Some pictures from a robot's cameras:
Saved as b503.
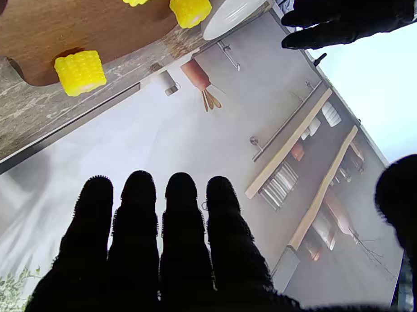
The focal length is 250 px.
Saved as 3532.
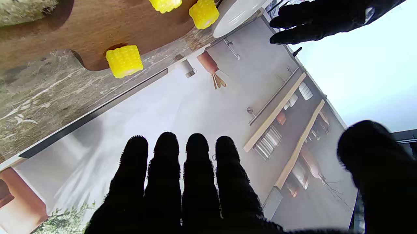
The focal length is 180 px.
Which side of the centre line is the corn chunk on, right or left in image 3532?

left

